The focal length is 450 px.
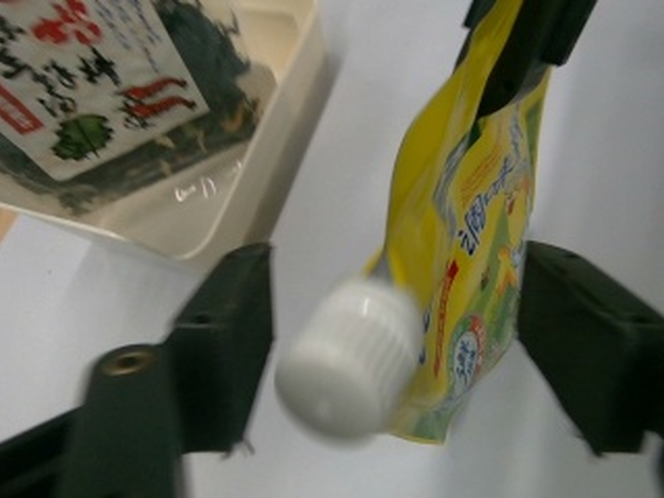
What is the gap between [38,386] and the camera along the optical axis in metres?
0.318

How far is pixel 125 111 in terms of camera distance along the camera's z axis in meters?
0.255

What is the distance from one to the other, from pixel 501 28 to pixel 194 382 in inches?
3.88

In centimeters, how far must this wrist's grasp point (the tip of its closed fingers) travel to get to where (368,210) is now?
19.7

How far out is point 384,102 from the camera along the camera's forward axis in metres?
0.337

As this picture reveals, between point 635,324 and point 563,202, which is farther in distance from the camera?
point 563,202

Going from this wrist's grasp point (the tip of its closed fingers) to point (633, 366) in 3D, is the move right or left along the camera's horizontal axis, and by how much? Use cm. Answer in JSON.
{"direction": "right", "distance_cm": 3.2}

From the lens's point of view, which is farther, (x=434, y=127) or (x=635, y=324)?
(x=434, y=127)

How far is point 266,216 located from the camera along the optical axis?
324 millimetres

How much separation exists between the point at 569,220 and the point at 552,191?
0.072 feet

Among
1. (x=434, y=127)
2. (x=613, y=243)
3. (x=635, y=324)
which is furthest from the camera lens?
(x=613, y=243)

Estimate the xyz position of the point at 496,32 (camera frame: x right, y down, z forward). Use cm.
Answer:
(3.8, -5.0, 10.1)

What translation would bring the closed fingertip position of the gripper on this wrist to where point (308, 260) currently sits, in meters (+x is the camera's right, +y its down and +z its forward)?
(-0.030, 0.000, 0.190)

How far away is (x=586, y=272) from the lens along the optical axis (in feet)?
0.274

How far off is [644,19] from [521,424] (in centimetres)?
29.3

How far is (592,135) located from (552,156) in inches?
1.15

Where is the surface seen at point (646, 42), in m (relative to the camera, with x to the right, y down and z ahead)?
(0.218, -0.143, 0.302)

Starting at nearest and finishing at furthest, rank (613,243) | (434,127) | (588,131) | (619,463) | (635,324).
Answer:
(635,324) → (434,127) → (619,463) → (613,243) → (588,131)

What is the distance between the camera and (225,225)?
280 millimetres

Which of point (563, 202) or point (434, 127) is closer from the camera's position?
point (434, 127)

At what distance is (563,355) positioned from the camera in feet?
0.270

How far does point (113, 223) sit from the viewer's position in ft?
1.144

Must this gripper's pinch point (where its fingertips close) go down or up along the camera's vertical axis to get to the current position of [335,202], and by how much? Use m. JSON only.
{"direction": "up", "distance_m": 0.040}

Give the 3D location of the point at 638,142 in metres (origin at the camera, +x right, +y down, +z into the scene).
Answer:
(0.195, -0.068, 0.278)

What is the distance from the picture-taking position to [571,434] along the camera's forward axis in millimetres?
229

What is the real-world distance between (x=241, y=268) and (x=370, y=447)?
0.198 m

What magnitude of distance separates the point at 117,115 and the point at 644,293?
1.024 ft
